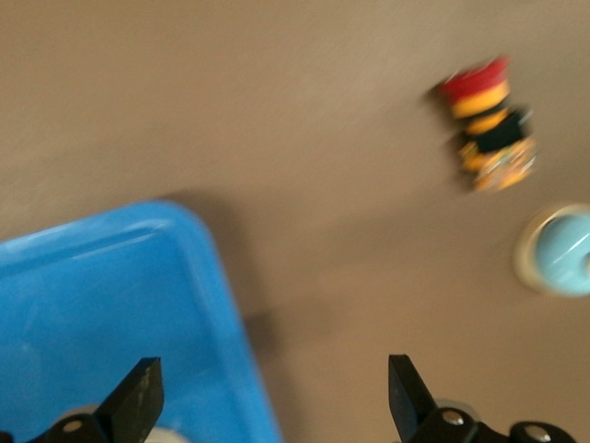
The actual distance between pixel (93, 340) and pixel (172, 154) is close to 0.140 meters.
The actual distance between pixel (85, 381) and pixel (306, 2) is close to 0.297 meters.
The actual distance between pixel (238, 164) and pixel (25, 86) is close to 0.138 meters.
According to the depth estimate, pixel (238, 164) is 0.257 meters from the camera.
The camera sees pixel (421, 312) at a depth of 0.287 meters.
